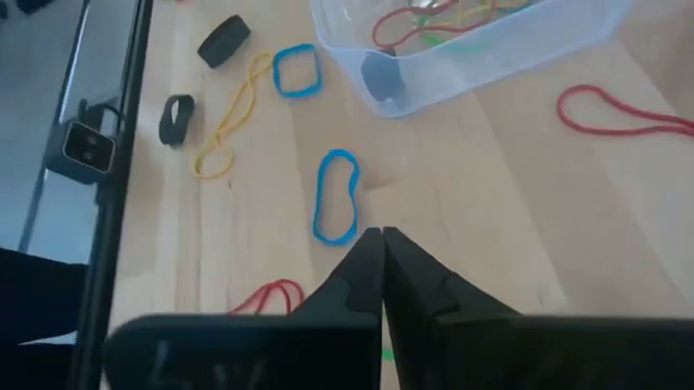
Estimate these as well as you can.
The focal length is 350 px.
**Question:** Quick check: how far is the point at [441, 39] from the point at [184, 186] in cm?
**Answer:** roughly 25.0 cm

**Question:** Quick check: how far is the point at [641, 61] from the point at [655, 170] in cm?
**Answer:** roughly 7.6 cm

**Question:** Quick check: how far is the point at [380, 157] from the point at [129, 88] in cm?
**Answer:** roughly 33.1 cm

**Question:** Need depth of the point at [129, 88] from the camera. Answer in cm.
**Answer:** roughly 40.8 cm

